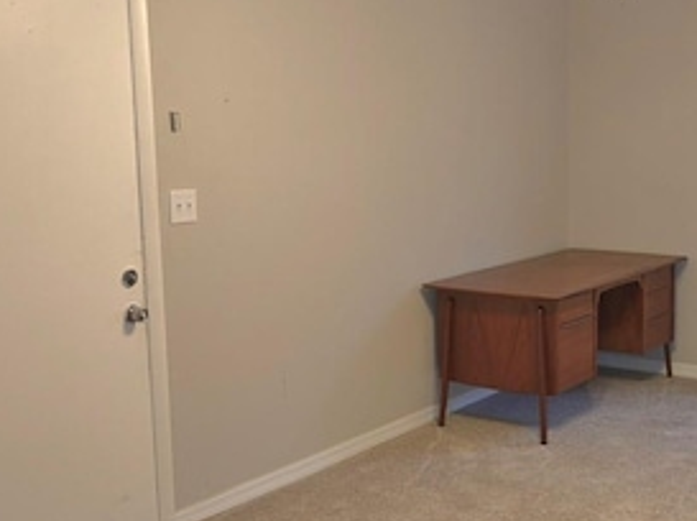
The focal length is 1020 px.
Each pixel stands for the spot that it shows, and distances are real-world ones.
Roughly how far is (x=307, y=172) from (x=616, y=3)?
2.34 metres

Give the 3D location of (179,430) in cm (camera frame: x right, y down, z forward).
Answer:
(-60, 62, 389)

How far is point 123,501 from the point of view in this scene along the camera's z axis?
3.74 metres

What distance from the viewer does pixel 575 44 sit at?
18.7 ft

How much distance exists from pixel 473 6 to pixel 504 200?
3.35 ft

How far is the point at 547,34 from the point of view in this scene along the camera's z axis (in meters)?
5.57

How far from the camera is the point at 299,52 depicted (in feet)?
13.7

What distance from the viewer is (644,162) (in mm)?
5555

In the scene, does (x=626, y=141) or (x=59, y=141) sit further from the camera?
(x=626, y=141)

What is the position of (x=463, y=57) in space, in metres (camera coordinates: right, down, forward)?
(0.57, -1.00, 5.01)

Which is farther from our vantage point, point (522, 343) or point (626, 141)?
point (626, 141)

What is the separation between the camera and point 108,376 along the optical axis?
3638 mm

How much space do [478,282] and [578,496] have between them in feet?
4.18

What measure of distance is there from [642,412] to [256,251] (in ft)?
7.11

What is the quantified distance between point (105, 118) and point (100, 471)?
1.19 m

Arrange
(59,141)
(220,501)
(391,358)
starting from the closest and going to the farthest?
(59,141)
(220,501)
(391,358)

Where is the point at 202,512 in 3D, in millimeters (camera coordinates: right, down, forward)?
(-533, 949, 3979)

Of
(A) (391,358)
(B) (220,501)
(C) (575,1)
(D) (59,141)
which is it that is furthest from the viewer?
(C) (575,1)

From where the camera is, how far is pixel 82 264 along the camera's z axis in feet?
11.6

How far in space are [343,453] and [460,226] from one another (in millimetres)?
1303

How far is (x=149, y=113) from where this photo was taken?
12.0ft

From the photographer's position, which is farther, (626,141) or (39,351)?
(626,141)

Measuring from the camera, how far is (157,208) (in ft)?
12.2
